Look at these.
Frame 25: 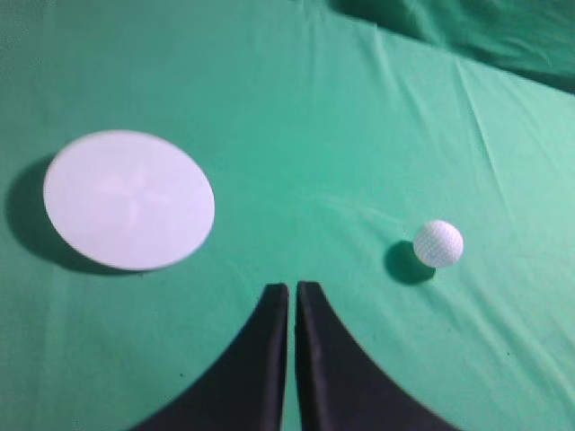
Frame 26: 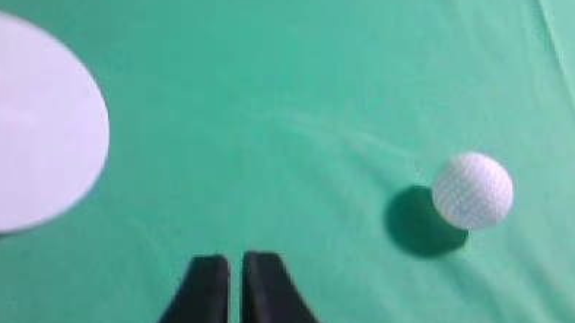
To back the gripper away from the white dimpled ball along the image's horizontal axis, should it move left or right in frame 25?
left
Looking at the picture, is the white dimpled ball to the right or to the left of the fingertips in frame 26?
right
